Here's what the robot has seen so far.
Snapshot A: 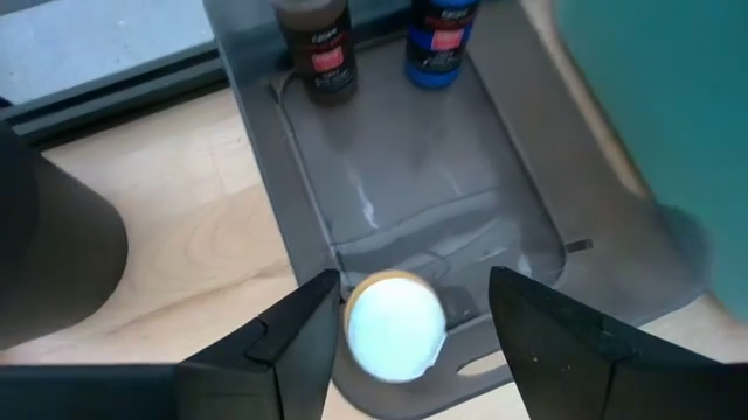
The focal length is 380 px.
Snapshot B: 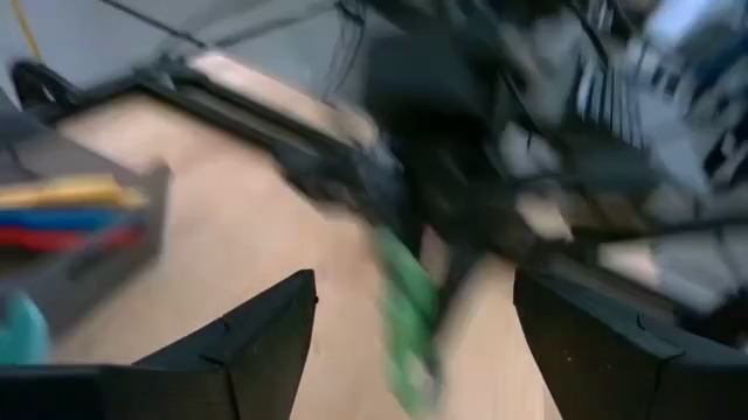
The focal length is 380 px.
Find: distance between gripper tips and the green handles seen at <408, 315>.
~5.6 centimetres
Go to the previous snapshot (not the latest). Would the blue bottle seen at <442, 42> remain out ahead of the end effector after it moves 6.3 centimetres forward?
yep
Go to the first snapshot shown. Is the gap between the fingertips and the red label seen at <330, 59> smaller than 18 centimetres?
yep
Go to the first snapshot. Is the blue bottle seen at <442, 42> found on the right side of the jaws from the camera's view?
yep
